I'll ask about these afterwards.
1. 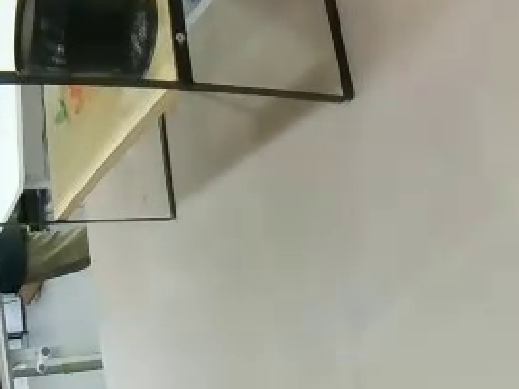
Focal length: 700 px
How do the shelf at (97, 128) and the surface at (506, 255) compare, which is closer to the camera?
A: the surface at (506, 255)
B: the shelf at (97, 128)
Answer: A
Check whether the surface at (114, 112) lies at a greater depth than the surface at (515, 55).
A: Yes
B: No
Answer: A
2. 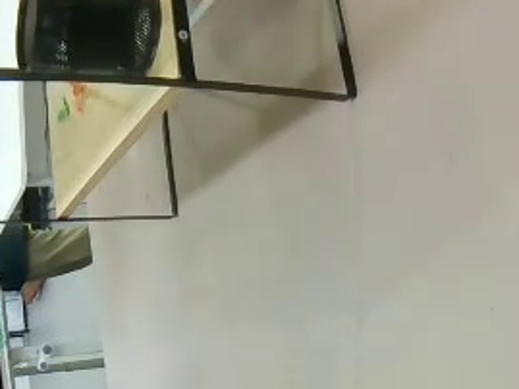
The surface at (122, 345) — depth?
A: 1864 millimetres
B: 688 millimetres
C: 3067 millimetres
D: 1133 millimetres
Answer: D
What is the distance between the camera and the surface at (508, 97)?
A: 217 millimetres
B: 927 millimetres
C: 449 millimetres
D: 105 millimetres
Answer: C
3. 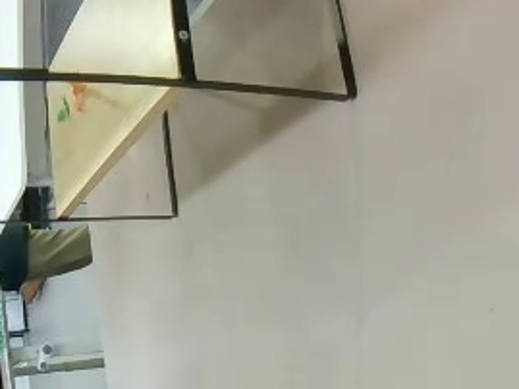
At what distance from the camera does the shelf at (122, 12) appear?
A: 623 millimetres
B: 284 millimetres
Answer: A
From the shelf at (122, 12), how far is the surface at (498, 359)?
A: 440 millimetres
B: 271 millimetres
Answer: A
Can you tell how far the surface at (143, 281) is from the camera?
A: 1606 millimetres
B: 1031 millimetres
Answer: B
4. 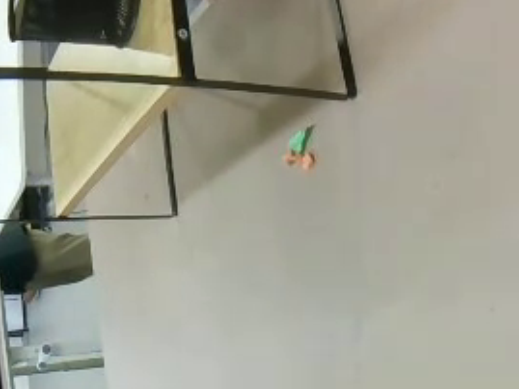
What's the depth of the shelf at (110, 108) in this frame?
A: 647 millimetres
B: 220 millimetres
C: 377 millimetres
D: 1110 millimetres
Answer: A
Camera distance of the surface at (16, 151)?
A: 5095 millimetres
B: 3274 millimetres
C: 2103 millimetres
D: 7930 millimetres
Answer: C
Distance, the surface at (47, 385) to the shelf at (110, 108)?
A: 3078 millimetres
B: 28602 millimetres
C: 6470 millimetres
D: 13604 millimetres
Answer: A
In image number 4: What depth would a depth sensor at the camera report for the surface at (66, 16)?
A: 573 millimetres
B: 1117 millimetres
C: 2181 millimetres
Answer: A
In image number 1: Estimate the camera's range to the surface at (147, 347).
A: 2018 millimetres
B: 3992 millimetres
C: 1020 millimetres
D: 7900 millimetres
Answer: C
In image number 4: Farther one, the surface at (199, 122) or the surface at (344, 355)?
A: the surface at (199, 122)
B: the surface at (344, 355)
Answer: A
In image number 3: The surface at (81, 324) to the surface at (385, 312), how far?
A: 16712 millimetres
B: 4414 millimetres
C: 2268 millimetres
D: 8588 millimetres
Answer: B
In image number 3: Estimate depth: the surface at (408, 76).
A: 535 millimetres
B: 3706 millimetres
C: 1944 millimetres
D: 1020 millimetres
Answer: A
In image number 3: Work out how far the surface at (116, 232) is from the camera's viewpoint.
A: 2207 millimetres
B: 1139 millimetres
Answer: B
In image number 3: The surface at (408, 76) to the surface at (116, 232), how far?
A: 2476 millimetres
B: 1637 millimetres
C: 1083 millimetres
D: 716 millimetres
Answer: D
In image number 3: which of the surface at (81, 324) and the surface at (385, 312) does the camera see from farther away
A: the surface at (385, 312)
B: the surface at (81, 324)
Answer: B
